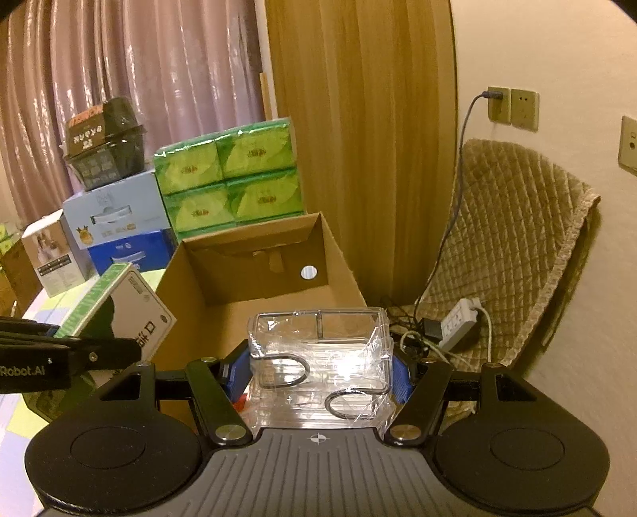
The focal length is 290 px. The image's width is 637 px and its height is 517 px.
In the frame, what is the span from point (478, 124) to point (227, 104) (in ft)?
3.790

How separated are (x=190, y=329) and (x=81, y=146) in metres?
0.454

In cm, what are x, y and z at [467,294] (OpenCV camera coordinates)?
(38.9, 5.0, 70.5)

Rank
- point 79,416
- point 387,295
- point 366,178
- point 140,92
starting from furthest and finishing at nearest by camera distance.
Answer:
point 140,92, point 387,295, point 366,178, point 79,416

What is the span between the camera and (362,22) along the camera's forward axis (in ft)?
1.720

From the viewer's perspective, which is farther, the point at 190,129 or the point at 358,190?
the point at 190,129

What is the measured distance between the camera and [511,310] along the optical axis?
0.537 meters

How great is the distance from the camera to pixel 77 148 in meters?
0.416

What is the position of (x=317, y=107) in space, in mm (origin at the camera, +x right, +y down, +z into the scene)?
(1, -404, 639)

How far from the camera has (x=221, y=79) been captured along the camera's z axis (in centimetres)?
117.0

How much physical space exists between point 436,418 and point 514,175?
626 millimetres

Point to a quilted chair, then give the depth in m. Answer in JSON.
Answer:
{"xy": [518, 247], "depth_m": 0.513}

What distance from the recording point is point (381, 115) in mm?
671

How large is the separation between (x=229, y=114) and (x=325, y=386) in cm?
150.2

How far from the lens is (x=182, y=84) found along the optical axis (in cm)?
115.9

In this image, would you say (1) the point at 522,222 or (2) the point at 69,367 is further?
(1) the point at 522,222

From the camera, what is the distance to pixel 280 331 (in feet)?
0.410

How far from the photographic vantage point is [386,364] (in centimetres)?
11.2
